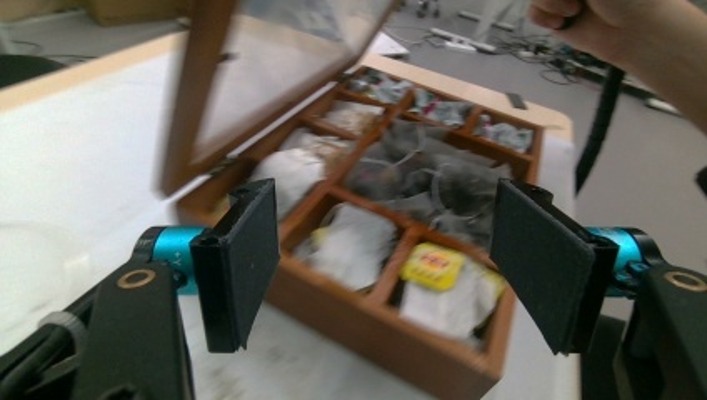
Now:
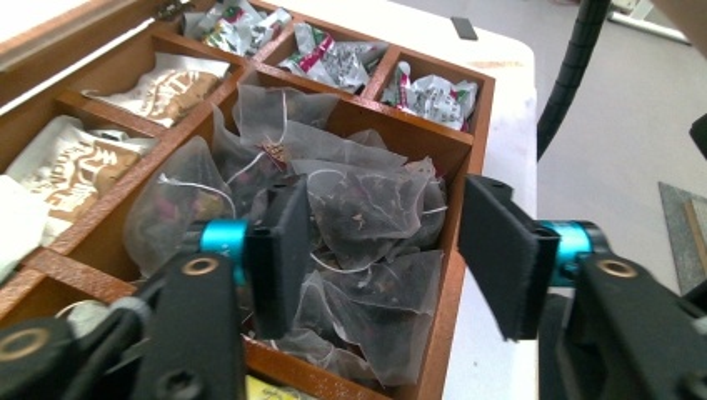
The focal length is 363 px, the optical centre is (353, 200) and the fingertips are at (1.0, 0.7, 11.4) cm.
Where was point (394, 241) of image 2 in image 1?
[488, 205]
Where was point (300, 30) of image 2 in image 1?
[419, 93]
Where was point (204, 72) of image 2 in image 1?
[369, 111]
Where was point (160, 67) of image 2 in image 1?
[339, 108]
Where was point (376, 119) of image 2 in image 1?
[470, 143]
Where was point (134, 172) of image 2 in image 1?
[346, 156]
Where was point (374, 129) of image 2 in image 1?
[469, 149]
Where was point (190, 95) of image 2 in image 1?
[364, 122]
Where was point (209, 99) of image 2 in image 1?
[376, 124]
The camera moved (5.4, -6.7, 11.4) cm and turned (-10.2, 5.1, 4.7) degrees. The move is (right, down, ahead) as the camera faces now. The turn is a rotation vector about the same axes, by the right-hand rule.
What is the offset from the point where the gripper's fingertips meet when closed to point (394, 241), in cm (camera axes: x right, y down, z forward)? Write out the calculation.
Match in image 1: (488, 205)
Lens distortion: small
Corrected for the turn = (488, 205) rotated by (10.2, -5.1, -4.7) degrees = (451, 131)
Disparity in y = 131 - 241 = -110 px
Pixels from centre = 131 - 200 = -69 px
Depth = (focal length · move down - pixels from centre · move ahead) / disparity = (363 · (-6.7) - (-69) · 11.4) / (-110) = (-2432.1 - (-786.6)) / (-110) = -1645.5 / (-110) = 15.0 cm
Right of the camera = (x - centre x) · depth / focal length = (394 - 353) · 15.0 / 363 = 1.7 cm
Down from the camera = (y - centre y) · depth / focal length = (241 - 200) · 15.0 / 363 = 1.7 cm
From the fingertips = (right, down, depth) - fingertips = (1.7, 1.7, 15.0) - (1.0, 0.7, 11.4) = (0.7, 1.0, 3.6) cm
Between the fingers? no
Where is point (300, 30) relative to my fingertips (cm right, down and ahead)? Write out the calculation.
Match in image 1: (419, 93)
Lens distortion: small
Corrected for the turn = (419, 93) rotated by (10.2, -5.1, -4.7) degrees = (377, 16)
Disparity in x = 377 - 300 = 77 px
Pixels from centre = 377 - 353 = 24 px
Depth = (focal length · move right - pixels from centre · move ahead) / disparity = (363 · 5.4 - 24 · 11.4) / 77 = (1960.2 - 273.6) / 77 = 1686.6 / 77 = 21.9 cm
Right of the camera = (x - centre x) · depth / focal length = (300 - 353) · 21.9 / 363 = -3.2 cm
Down from the camera = (y - centre y) · depth / focal length = (30 - 200) · 21.9 / 363 = -10.3 cm
From the fingertips = (right, down, depth) - fingertips = (-3.2, -10.3, 21.9) - (1.0, 0.7, 11.4) = (-4.2, -11.0, 10.5) cm
Between the fingers? no
